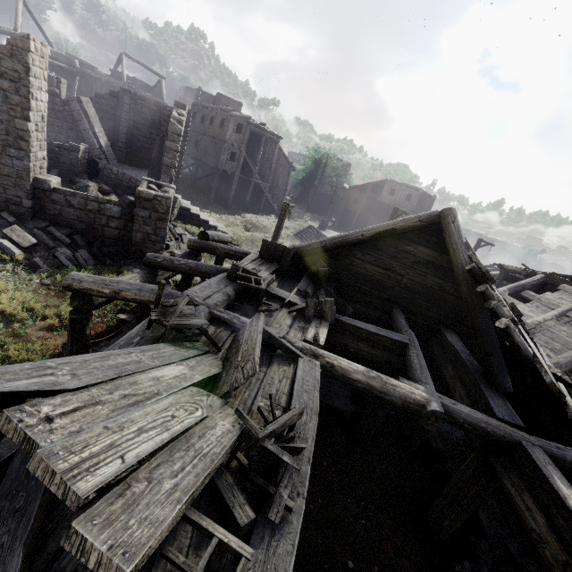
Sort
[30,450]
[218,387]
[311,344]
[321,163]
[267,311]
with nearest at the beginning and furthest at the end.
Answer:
[30,450]
[218,387]
[311,344]
[267,311]
[321,163]

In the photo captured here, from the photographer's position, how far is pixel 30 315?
7617 mm

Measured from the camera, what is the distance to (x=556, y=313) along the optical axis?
13.0 meters

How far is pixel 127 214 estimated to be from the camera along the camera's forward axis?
11.9m

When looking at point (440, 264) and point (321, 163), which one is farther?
point (321, 163)

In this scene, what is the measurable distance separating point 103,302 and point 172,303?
3112mm

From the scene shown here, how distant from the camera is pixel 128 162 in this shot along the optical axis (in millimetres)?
27078

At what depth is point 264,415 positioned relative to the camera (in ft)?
11.1

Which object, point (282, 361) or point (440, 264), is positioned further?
point (440, 264)

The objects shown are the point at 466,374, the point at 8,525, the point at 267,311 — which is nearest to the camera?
the point at 8,525

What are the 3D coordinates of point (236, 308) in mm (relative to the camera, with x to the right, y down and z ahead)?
(-1117, 513, 6441)

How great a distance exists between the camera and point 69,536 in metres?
1.32

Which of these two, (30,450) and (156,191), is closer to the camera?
(30,450)

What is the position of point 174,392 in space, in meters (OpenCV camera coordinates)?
(-1.07, 1.02, 2.74)

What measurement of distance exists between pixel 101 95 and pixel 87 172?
1354 centimetres

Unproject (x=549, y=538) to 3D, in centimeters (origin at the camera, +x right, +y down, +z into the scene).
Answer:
(359, 345, 390)

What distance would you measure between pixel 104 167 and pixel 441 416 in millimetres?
18650

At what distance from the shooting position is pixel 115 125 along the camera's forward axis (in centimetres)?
2556

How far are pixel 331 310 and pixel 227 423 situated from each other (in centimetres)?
415

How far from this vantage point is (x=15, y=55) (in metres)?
8.83

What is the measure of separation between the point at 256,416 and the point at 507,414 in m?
5.04

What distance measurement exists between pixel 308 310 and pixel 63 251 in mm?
9898

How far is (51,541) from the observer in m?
2.04
